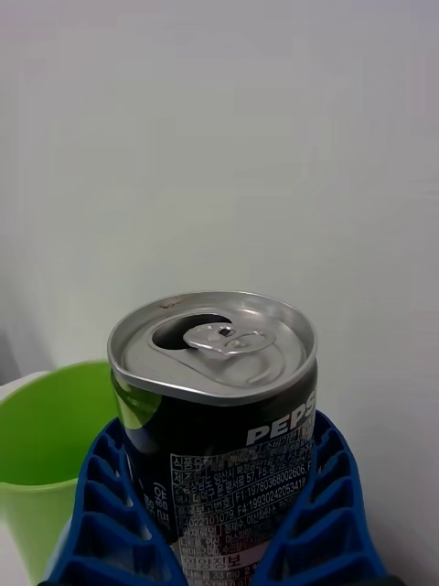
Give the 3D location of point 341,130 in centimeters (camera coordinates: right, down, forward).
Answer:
(6.8, -9.0, 19.4)

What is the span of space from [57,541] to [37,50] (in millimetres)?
486

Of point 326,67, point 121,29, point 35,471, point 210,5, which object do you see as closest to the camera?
point 326,67

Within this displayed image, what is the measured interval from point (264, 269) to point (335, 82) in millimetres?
123

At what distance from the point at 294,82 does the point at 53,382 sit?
13.54 inches

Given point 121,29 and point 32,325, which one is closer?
point 121,29

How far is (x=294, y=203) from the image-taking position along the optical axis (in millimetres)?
228

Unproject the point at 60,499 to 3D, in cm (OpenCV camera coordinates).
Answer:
(-10.7, 14.0, 24.5)

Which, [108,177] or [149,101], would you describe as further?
[108,177]

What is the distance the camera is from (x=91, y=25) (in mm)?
311

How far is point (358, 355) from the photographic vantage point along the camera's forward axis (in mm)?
232

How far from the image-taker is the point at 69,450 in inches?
15.14

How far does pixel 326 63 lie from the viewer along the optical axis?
18.8 centimetres

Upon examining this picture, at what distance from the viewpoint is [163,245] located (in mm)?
341

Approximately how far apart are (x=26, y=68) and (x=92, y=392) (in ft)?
1.310

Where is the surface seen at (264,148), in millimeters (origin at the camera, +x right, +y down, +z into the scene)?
(32, -95, 231)

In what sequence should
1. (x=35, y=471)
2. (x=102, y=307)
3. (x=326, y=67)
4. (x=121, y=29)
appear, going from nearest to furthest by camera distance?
(x=326, y=67), (x=121, y=29), (x=35, y=471), (x=102, y=307)

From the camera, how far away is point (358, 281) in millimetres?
215

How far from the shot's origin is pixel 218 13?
0.222m

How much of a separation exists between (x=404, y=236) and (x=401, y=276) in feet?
0.074

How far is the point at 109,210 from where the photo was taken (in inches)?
15.35

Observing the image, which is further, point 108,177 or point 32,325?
point 32,325

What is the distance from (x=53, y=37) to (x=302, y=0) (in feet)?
0.979
